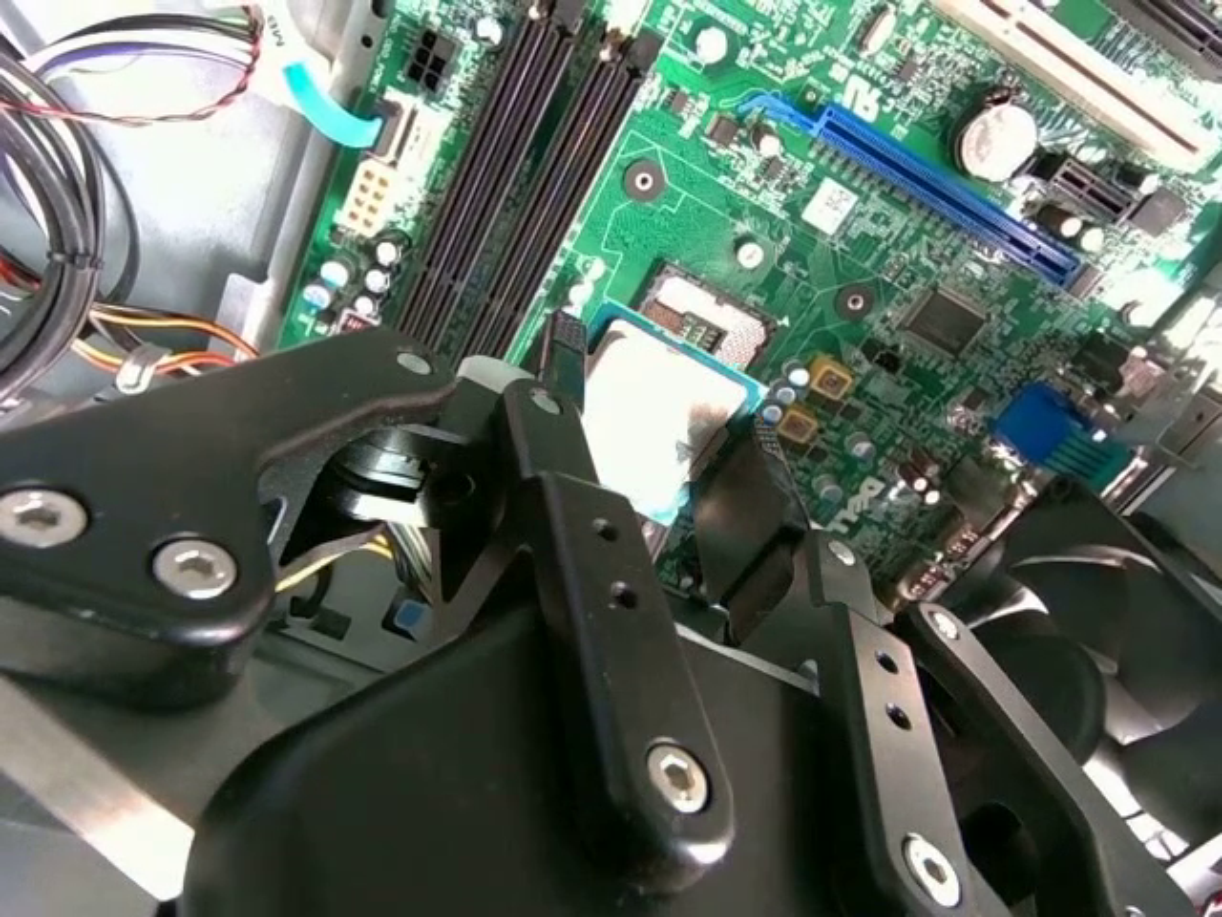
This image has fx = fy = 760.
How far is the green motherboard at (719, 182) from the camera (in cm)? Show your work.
Actual size ~ 24.0 cm
Edge pixels: (380, 48), (1129, 345)
Apparent size = sqrt((1129 - 380)**2 + (345 - 48)**2) = 806 px
Depth = focal length * actual size / apparent size = 760 * 24.0 / 806 = 22.6 cm
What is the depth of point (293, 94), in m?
0.16
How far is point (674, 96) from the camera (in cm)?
20.4
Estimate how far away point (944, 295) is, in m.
0.23
